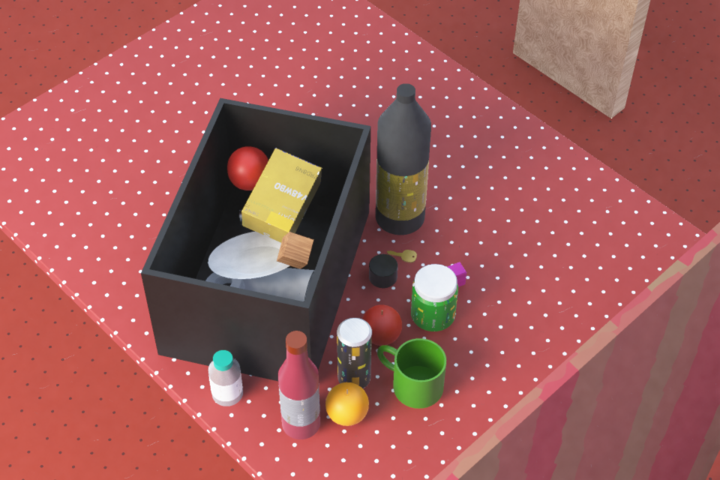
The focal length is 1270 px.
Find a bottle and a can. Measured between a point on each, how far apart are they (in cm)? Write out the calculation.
Bottle: pixel (298, 389), depth ≈ 185.8 cm
Can: pixel (354, 352), depth ≈ 193.3 cm
Offset across the image ≈ 9.4 cm
Depth offset = 193.3 - 185.8 = 7.5 cm
Distance = sqrt(offset across the image^2 + depth offset^2) = sqrt(9.4^2 + 7.5^2) = 12.0 cm
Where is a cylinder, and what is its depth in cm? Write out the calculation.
Location: (383, 271)
Edge pixels: (383, 254), (383, 287)
Apparent size = 287 - 254 = 33 px
Real size ≈ 5.6 cm
Distance from the camera = focal length * real size / apparent size = 1270 * 5.6 / 33 = 215.5 cm
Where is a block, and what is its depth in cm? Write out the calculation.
Location: (295, 250)
Edge pixels: (290, 265), (299, 235)
Apparent size = sqrt((299 - 290)^2 + (265 - 235)^2) = 31 px
Real size ≈ 4.8 cm
Distance from the camera = focal length * real size / apparent size = 1270 * 4.8 / 31 = 196.6 cm
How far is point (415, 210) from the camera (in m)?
2.18
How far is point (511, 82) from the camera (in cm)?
360.3
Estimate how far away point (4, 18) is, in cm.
375.8
